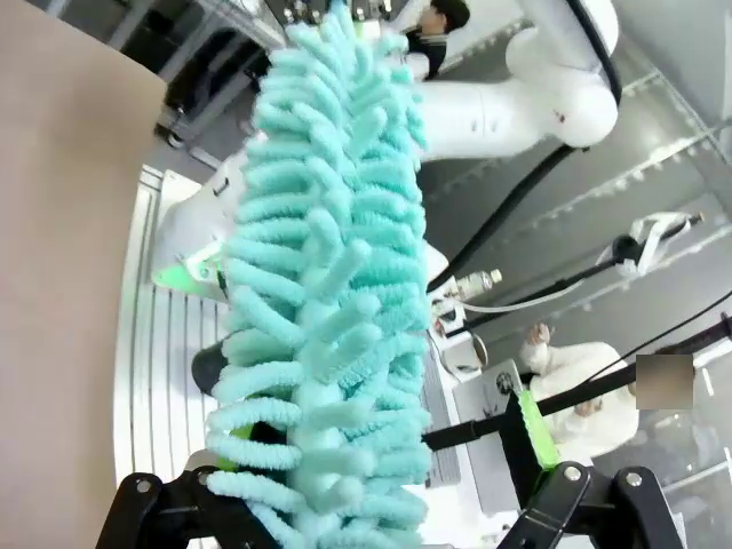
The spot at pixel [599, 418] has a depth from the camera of 48.8 in.
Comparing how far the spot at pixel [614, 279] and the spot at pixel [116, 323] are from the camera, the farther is the spot at pixel [614, 279].
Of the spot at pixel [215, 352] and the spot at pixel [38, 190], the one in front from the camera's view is the spot at pixel [38, 190].
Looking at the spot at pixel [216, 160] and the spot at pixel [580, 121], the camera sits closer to the spot at pixel [580, 121].
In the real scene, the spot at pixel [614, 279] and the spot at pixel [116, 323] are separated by 98.9 in, point to point.
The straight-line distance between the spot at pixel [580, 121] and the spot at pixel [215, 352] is 22.9 in.
